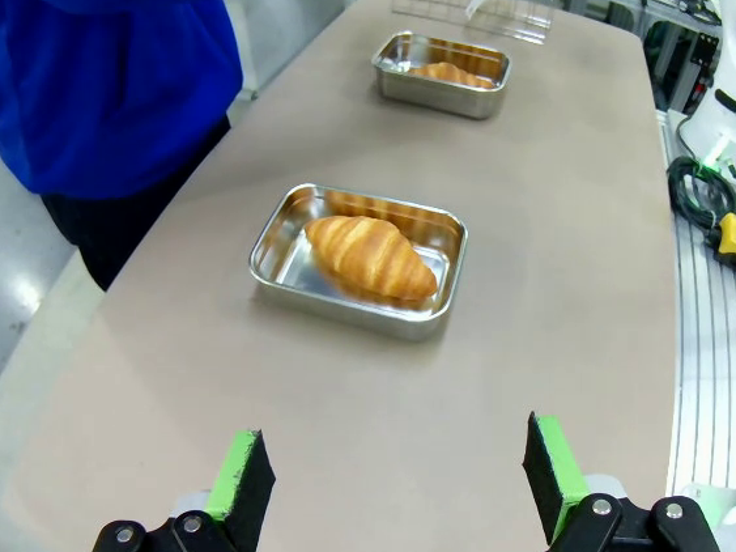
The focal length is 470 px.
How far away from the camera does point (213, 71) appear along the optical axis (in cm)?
56.1

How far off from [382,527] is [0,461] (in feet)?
5.235

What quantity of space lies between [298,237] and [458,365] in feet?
0.692

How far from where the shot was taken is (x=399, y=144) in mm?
594

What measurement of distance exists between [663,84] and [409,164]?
6.770 feet

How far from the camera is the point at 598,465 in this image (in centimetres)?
35.7

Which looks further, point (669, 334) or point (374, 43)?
point (374, 43)

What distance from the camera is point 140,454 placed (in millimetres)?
372

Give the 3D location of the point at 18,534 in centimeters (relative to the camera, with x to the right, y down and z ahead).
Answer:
(-34.2, 24.2, 31.8)

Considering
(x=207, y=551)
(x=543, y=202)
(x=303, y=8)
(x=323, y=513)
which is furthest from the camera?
(x=303, y=8)

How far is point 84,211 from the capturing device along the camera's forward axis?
527 mm

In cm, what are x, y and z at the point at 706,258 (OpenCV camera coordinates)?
(56.6, -3.6, 65.4)

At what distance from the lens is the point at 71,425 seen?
0.385 m

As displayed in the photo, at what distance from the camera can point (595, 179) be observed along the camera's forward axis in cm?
56.1

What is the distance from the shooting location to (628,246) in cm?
49.7

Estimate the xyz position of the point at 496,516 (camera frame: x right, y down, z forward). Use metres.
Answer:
(0.102, 0.193, 0.338)

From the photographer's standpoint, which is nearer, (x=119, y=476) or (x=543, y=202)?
(x=119, y=476)

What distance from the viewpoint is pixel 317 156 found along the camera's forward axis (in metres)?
0.585

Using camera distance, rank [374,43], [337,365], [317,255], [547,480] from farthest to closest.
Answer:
[374,43] > [317,255] > [337,365] > [547,480]

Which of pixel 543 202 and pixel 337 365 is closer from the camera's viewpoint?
pixel 337 365

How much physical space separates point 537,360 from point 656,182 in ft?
1.144

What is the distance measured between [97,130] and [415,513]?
492mm

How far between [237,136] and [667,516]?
636mm
